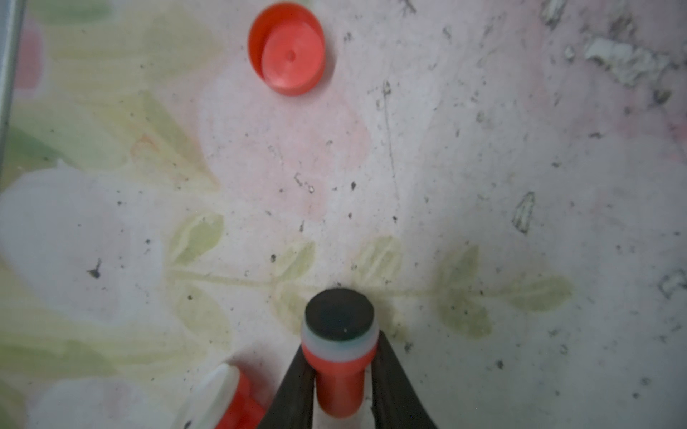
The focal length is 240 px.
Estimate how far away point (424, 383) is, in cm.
9.8
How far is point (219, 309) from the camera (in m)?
0.098
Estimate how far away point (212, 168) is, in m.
0.093
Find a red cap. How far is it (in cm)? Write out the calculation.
Location: (287, 34)
Endpoints: (248, 48), (325, 48)
Apparent span = 325 - 248 = 77 px
Actual span ~ 2.7 cm
Depth = focal length * actual span / apparent span = 240 * 2.7 / 77 = 8.4 cm
